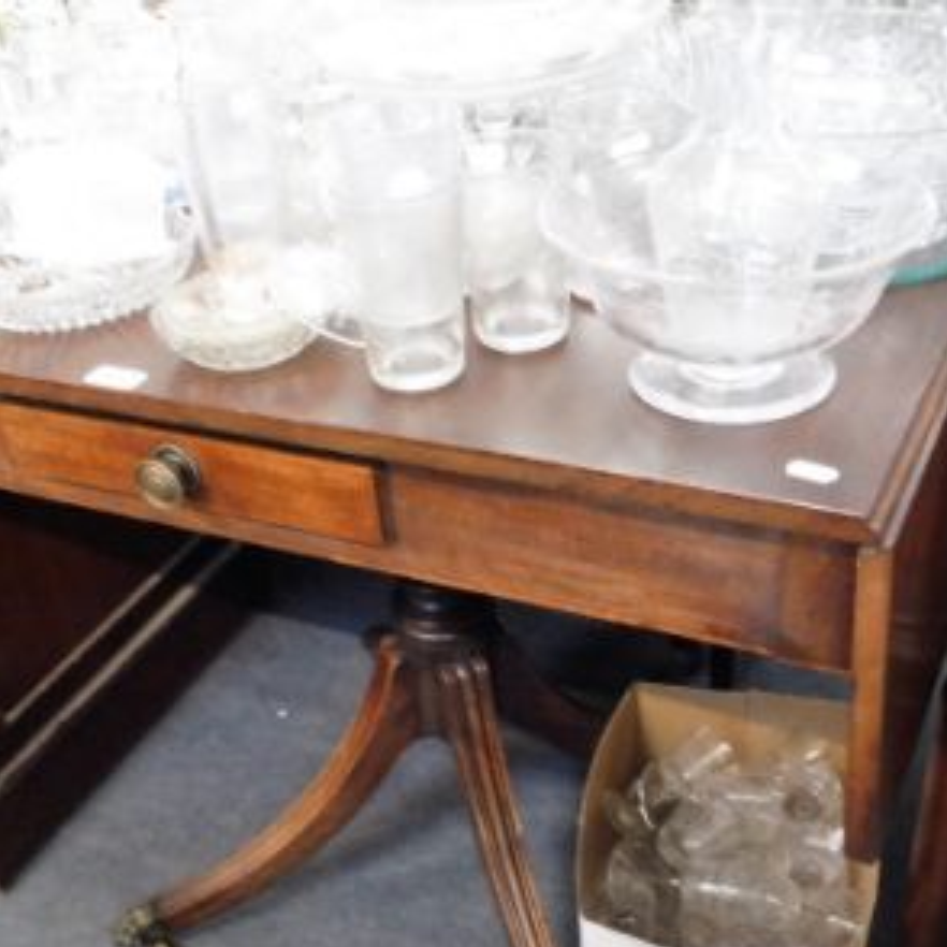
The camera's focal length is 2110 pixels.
What distance separates the mahogany sofa table at pixel <439, 523> from the camera?
Approximately 1.49 m
What's the camera's distance to the pressed glass dish at pixel <726, 252>?
Approximately 1.44 m
What's the camera's distance to the glass tumbler at pixel <404, 239>?
Approximately 1.46 m
Tell me the distance between the camera and the spot at pixel <14, 845>.
Approximately 2.24 m
Let me know the depth of the spot at pixel <191, 562>.
Approximately 2.46 m
What's the distance from my viewpoint to the spot at pixel <49, 169>?
Approximately 1.65 m
